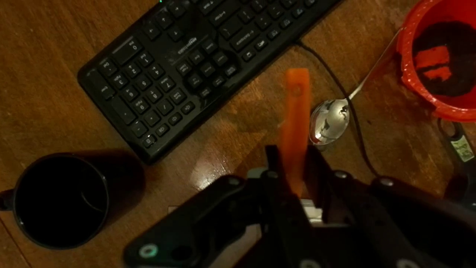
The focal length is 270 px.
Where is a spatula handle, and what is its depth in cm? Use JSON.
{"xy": [297, 92], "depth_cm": 14.6}
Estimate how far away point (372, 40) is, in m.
0.340
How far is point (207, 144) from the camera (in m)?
0.331
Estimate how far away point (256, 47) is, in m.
0.310
